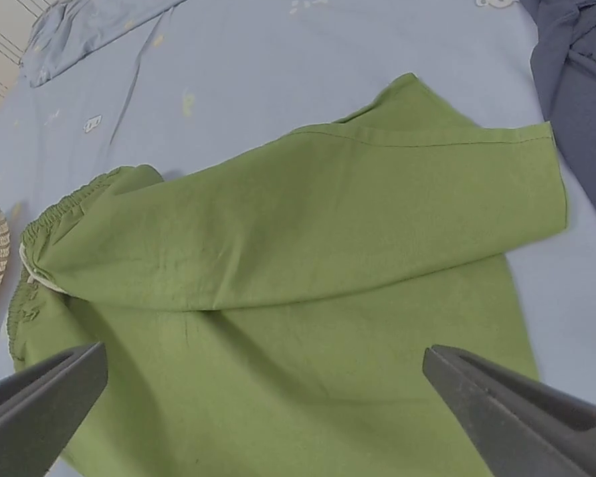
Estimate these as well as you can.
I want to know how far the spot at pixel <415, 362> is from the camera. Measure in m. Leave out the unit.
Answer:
0.202
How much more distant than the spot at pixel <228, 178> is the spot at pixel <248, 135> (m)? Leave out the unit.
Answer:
0.086
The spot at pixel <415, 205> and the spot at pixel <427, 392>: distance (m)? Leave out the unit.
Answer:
0.116
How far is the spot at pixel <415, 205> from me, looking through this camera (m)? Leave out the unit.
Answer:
0.227
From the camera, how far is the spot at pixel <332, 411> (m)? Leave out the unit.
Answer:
0.208
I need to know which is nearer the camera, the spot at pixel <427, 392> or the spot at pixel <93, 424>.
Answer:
spot at pixel <427, 392>
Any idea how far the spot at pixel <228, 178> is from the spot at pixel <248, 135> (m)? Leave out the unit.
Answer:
0.104
